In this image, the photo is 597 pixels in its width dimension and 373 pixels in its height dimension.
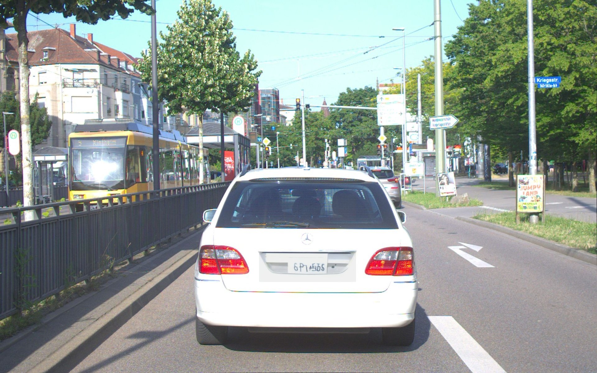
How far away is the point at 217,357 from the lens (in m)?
8.30

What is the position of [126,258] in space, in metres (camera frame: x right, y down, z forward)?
(-2.17, 0.95, 13.57)

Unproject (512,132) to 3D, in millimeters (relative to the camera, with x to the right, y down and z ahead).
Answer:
(11594, -2659, 57122)

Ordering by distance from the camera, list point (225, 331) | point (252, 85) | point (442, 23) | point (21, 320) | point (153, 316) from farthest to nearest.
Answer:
point (442, 23) > point (252, 85) > point (153, 316) > point (21, 320) > point (225, 331)

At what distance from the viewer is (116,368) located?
7.92 metres

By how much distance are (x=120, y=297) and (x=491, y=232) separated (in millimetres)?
13941

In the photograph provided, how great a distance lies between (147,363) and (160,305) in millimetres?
3290

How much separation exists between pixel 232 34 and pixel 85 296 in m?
19.3

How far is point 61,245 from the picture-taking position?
10163mm

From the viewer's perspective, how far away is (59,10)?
11849mm

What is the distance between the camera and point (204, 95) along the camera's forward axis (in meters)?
28.7

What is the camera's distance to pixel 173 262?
49.5ft

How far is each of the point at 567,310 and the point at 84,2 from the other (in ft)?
19.9

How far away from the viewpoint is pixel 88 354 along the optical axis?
818 centimetres

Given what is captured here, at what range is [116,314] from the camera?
9944mm

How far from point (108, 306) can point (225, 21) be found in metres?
19.8

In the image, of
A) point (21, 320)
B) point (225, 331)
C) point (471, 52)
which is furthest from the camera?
point (471, 52)

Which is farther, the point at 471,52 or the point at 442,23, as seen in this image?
the point at 471,52

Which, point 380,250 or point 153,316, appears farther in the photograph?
point 153,316

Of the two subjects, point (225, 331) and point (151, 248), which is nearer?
point (225, 331)

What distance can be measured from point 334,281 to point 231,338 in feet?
5.02

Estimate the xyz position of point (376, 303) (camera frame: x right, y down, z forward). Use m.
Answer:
(0.57, 0.85, 7.55)

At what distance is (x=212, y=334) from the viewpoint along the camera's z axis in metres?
8.37
